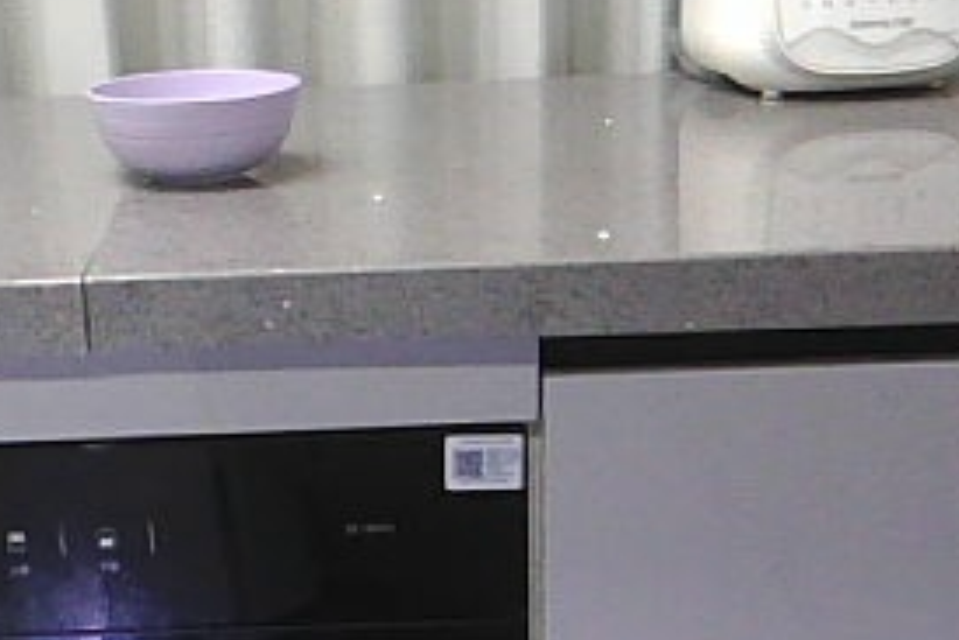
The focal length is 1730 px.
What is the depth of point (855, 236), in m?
0.858
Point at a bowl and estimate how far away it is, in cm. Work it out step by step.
Pixel: (176, 124)
Opposite edges: (99, 127), (288, 127)
Size in the image = 288 - 99 = 189 px
Physical size: about 11.4 cm
Distance = focal length * physical size / size in the image = 1730 * 11.4 / 189 = 104.3 cm
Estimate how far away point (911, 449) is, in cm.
87.3
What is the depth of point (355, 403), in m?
0.878
